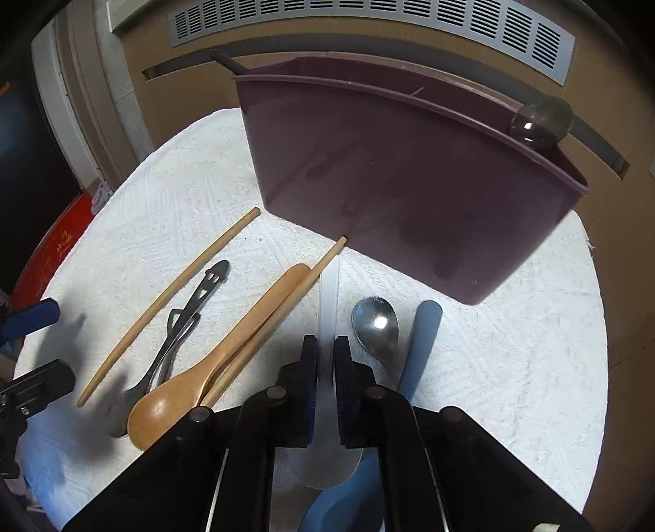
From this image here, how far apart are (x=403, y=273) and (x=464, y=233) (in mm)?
55

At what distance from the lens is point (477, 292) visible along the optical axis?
0.131 metres

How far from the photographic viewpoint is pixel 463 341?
13.1 centimetres

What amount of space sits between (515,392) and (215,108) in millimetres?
551

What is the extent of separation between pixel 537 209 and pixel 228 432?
141 millimetres

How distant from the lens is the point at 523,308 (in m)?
0.140

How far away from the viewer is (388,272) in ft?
0.512

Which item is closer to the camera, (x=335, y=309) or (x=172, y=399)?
(x=172, y=399)

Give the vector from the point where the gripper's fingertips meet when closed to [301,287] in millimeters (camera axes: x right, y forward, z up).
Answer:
(-15, 17, 31)

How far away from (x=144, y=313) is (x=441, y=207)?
7.26 inches

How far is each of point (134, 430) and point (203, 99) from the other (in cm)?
50.1

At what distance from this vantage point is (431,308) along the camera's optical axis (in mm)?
138

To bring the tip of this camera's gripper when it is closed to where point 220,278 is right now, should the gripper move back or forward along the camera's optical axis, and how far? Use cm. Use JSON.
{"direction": "forward", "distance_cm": 2.3}

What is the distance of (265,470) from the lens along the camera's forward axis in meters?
0.047

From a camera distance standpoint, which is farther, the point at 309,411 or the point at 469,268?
the point at 469,268

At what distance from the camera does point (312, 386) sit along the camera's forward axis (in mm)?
86

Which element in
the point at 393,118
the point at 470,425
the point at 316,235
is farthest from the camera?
the point at 316,235

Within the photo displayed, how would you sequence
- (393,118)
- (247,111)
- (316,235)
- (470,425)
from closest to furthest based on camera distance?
(470,425)
(393,118)
(247,111)
(316,235)

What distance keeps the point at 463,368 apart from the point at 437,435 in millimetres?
74

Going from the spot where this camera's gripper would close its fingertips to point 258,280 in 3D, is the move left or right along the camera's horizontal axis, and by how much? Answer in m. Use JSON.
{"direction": "left", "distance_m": 0.043}

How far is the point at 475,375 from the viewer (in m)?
0.119

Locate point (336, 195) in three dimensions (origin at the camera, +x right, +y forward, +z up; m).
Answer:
(0.006, 0.133, 0.045)

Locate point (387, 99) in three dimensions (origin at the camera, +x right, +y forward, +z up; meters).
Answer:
(0.023, 0.076, 0.067)

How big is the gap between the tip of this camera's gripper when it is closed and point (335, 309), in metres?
0.023

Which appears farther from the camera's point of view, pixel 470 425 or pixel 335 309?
pixel 335 309

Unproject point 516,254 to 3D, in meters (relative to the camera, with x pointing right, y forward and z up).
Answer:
(0.093, 0.096, 0.011)

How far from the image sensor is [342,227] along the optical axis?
153 mm
